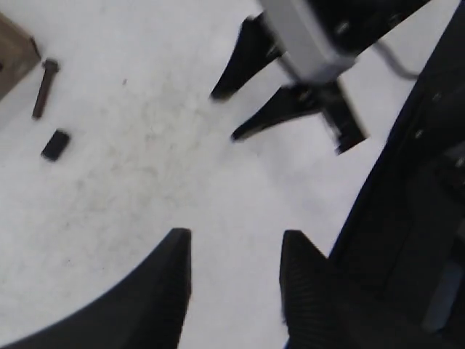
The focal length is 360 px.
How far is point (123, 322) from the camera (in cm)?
6.5
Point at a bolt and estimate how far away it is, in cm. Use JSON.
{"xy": [44, 89], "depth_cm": 42.5}
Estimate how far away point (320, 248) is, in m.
0.436
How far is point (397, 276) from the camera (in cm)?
44.1
